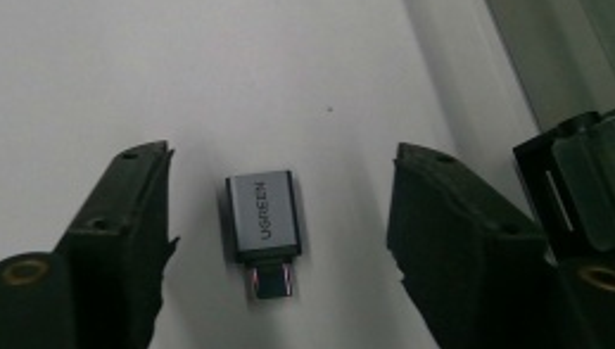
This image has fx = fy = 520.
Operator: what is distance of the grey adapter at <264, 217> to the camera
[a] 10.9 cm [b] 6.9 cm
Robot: a
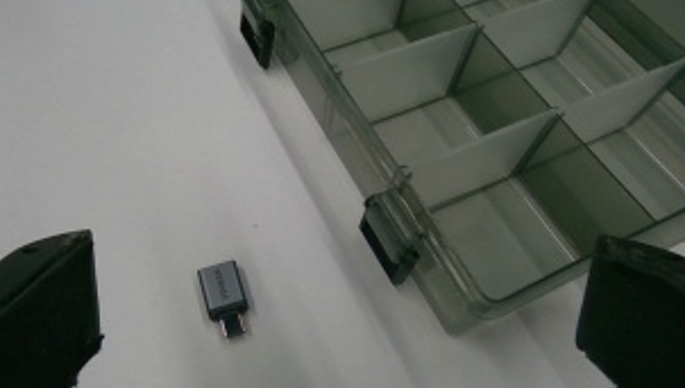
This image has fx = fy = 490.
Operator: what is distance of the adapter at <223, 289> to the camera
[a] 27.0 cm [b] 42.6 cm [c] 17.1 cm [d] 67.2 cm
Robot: c
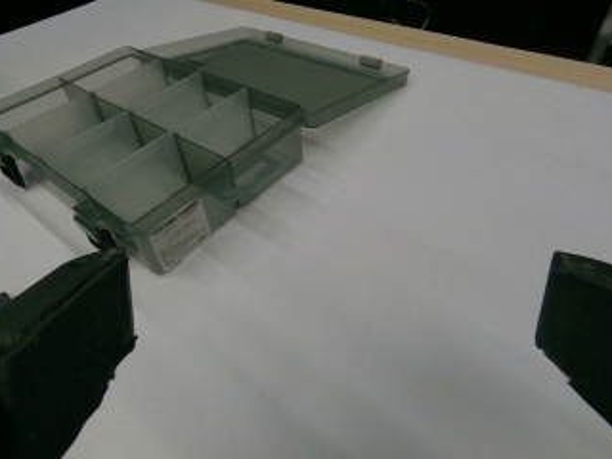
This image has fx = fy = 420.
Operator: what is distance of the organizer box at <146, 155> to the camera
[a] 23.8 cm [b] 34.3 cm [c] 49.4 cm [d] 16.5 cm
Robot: a
